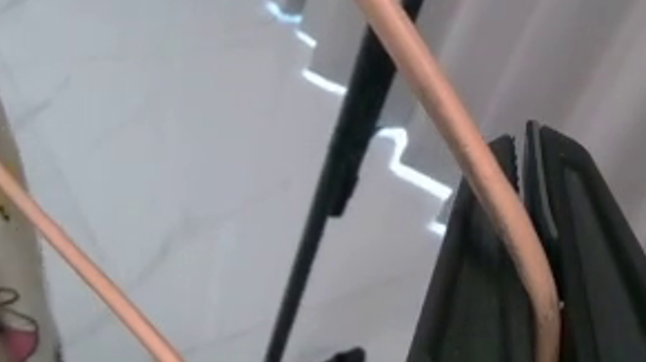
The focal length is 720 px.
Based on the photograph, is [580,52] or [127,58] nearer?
[580,52]

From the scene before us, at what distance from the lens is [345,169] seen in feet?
2.820

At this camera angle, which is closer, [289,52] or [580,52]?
[580,52]

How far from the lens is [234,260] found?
142.8cm

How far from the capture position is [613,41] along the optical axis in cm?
116.2

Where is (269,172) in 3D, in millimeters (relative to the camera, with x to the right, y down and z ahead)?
(-106, -20, 1607)

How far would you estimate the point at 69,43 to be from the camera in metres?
1.782

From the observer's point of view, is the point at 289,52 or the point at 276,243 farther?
the point at 289,52

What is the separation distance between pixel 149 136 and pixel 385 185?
1.692 ft

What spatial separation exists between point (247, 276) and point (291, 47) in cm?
74.7

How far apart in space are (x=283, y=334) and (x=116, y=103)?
809mm

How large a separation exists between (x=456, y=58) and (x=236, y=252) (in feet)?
1.933

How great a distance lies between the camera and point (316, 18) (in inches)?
72.53

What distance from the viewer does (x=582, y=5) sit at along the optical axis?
1191 mm

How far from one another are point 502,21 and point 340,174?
66.3 centimetres

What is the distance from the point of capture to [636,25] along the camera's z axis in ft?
3.646

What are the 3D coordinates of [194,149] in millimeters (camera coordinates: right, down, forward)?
(-264, -67, 1617)

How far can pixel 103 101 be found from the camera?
65.81 inches

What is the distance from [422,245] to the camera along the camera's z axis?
1.559m

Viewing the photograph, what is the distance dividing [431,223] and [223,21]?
0.790 meters

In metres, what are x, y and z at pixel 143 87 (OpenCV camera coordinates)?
(-0.392, -0.211, 1.725)
